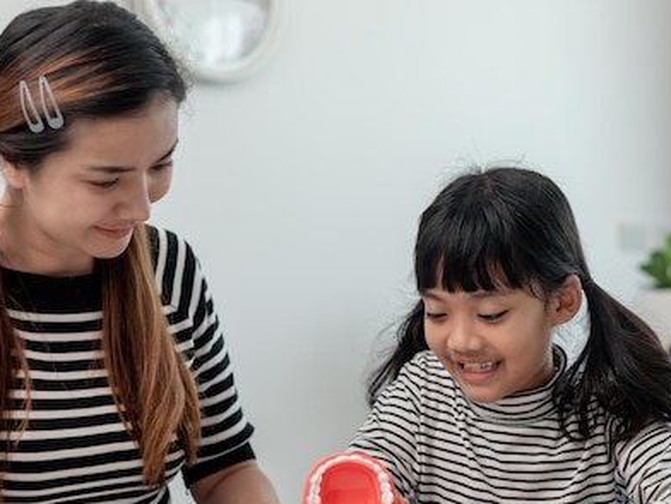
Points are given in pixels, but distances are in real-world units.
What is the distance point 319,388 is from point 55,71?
7.12 ft

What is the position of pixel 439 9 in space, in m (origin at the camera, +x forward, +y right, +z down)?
(3.91, 0.30, -0.70)

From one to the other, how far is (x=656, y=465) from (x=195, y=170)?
197 cm

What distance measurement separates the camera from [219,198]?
11.1 ft

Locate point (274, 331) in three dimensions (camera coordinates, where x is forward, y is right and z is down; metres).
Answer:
(3.49, -0.16, 0.21)

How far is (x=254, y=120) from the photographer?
3479mm

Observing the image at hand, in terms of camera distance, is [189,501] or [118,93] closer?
[118,93]

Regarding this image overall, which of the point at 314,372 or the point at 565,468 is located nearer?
the point at 565,468

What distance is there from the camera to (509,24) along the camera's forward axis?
13.5ft

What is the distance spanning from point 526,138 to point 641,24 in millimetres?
764

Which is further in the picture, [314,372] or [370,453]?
[314,372]

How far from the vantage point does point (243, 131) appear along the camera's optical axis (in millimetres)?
3453

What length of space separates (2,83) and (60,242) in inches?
8.0

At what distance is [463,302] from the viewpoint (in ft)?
5.40

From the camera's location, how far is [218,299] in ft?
11.1

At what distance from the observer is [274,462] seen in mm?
3470

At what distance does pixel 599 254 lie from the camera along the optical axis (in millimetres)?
4372

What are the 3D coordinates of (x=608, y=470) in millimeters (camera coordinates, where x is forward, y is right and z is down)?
(1644, 331, 265)

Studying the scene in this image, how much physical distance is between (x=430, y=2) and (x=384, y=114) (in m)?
0.38

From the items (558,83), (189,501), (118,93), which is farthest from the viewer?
(558,83)

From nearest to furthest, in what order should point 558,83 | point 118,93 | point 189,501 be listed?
1. point 118,93
2. point 189,501
3. point 558,83

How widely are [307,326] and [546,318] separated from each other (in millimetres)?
1912

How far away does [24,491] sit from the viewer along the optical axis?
5.19ft
